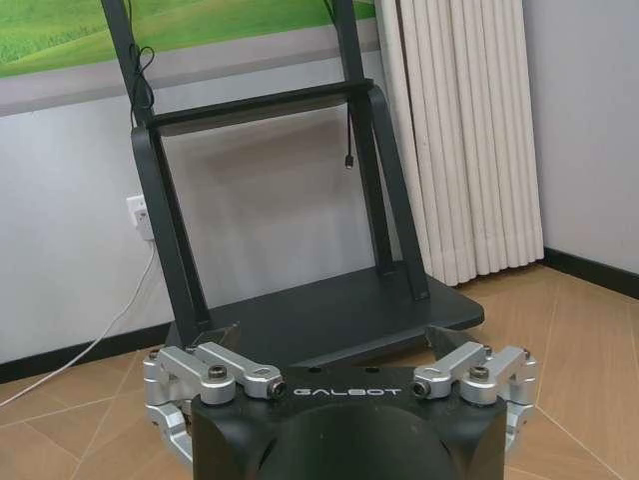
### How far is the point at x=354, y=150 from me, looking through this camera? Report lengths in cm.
109.8 centimetres or so.

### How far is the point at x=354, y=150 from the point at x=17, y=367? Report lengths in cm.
Around 111.2 centimetres, point to point.

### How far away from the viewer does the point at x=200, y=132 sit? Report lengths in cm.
103.7 centimetres from the camera.

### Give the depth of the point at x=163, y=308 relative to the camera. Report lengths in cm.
Around 111.4 centimetres.

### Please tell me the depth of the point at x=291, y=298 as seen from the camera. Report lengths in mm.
1060 millimetres, roughly.

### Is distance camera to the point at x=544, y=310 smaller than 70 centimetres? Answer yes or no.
No.

